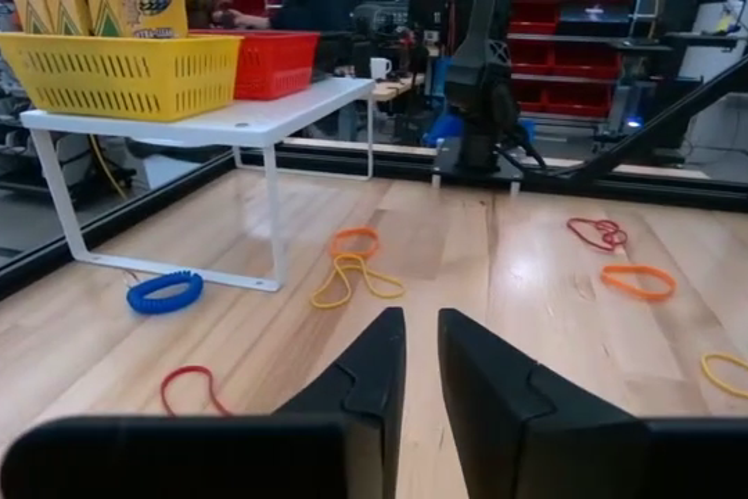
Question: If the hand keeps moving straight where it points, how far until the fingertips are level with the red basket near x=277, y=53? Round it. Tell me briefly.
Answer: 35cm along the approach axis.

Question: By how much should the gripper move forward to bring its tips level with the yellow-green crayon box near x=71, y=20? Round it. Tell me briefly.
Answer: Roughly 26cm.

Question: Report the depth value at the yellow basket near x=148, y=81. Round it. Tell me briefly.
Answer: About 31cm from the camera.

